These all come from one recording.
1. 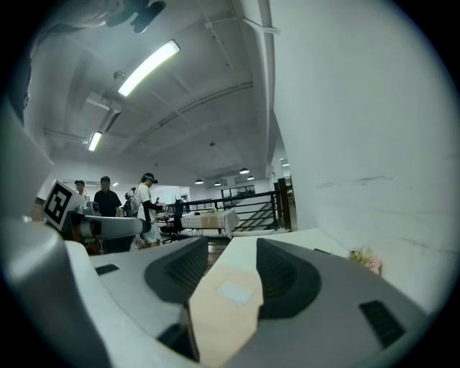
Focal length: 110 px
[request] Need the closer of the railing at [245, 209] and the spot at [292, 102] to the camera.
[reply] the spot at [292, 102]
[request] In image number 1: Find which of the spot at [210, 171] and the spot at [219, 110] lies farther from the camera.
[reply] the spot at [210, 171]
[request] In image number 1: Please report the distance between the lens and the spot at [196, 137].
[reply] 3.92 m
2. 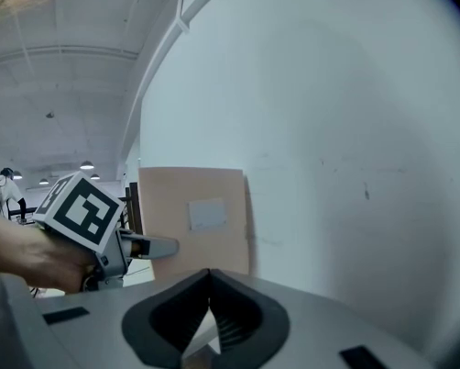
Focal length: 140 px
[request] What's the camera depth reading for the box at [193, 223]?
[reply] 0.24 m
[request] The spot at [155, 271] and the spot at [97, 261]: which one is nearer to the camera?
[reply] the spot at [97, 261]
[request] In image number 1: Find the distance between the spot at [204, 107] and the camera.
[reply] 2.57 m
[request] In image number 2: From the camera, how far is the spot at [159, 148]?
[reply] 0.85 m
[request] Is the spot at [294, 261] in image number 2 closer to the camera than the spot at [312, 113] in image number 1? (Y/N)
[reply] Y
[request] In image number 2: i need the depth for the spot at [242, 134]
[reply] 0.38 m
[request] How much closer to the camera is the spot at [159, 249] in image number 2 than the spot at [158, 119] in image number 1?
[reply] 2.28 m
